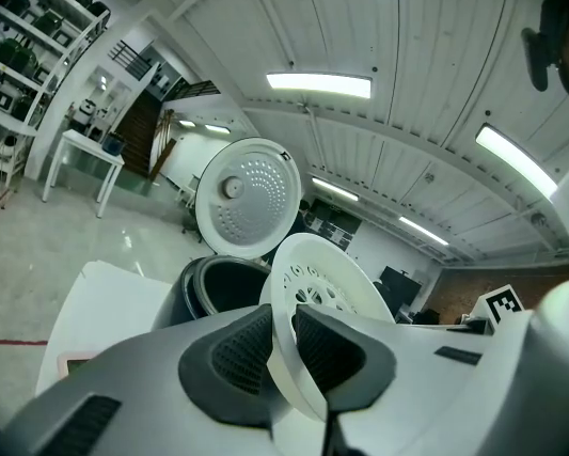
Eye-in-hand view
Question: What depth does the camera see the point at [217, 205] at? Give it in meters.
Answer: 0.285 meters

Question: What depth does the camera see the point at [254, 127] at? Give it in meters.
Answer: 3.243 meters

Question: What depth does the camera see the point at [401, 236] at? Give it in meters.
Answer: 4.049 meters

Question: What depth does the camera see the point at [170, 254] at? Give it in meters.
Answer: 1.836 meters

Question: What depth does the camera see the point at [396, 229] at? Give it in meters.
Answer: 4.123 meters

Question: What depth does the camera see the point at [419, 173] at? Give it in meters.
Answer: 2.030 meters

